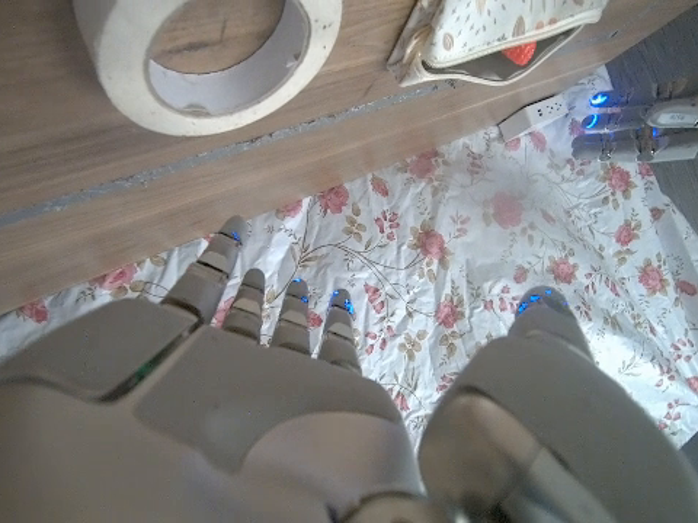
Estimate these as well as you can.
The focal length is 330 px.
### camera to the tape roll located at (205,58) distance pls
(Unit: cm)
17.3 centimeters, roughly.

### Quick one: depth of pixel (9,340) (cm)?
About 40.1 centimeters.

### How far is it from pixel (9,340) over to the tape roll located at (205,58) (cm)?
Best guess: 48.3 centimeters.

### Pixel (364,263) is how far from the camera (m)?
Depth: 0.593 meters.

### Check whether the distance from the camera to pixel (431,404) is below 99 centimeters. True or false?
true

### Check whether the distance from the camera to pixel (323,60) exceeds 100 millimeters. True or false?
true

